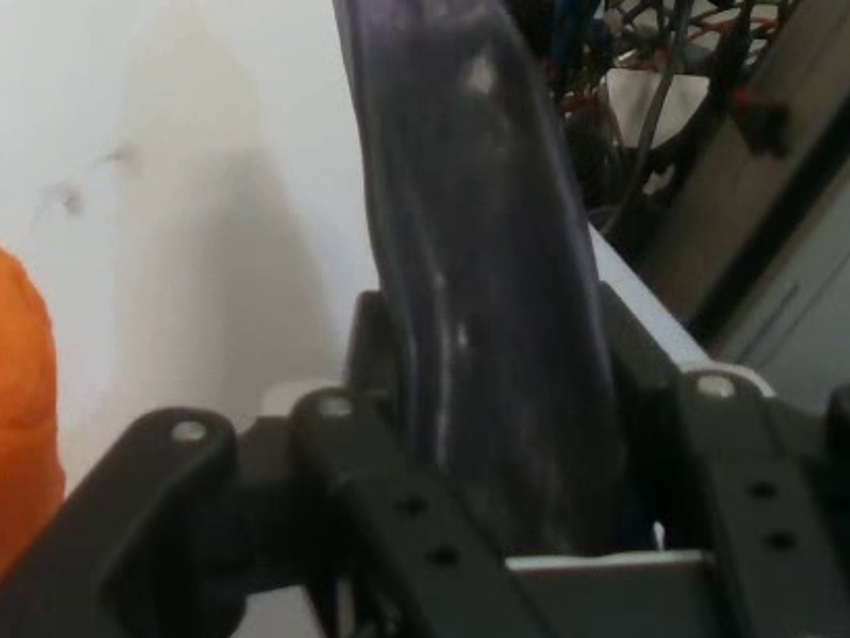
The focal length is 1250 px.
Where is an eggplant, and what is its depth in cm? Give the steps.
Location: (474, 275)
Edges: (370, 236), (579, 199)
Apparent span = √((579 − 370)² + (236 − 199)²) = 212 px
Real span ≈ 2.9 cm
Distance = focal length × real span ÷ apparent span = 1250 × 2.9 ÷ 212 = 17.1 cm
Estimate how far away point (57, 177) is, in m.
0.298
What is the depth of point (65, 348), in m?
0.263
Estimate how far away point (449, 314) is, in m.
0.163
